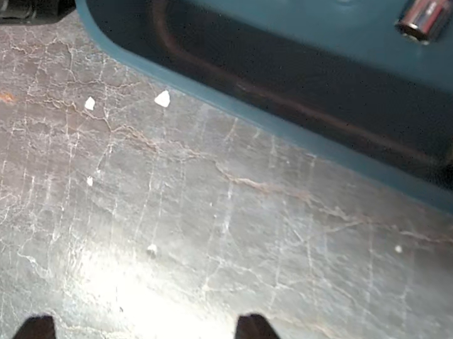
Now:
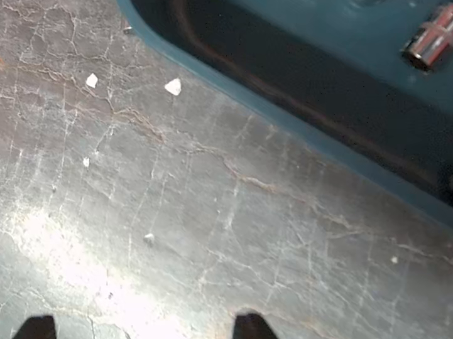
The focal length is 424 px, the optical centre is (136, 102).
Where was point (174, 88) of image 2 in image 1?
[163, 101]
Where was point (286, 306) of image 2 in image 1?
[290, 307]
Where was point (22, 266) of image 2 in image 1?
[39, 288]
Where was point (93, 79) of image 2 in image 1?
[90, 102]
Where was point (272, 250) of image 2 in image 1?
[271, 251]
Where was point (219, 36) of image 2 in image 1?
[200, 45]
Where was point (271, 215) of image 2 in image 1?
[266, 214]
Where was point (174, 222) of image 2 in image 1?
[174, 231]
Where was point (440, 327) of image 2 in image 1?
out of view
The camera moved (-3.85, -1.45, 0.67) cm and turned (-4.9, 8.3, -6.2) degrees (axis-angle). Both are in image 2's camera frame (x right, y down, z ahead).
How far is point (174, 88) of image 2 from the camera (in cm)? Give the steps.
Same point in image 1: (163, 101)
Lens distortion: small
Corrected for the turn = (163, 101) rotated by (4.9, -8.3, 6.2) degrees = (103, 64)
Disparity in x = 103 - 174 = -71 px
Pixels from centre = 103 - 136 = -33 px
Depth = (focal length * move right - pixels from centre * move ahead) / disparity = (424 * (-3.85) - (-33) * 0.67) / (-71) = (-1632.4 - (-22.11)) / (-71) = -1610.29 / (-71) = 22.7 cm
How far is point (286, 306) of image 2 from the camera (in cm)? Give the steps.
Same point in image 1: (290, 307)
Lens distortion: small, but non-square pixels can throw off triangulation
Depth by eye ~ 20.1 cm
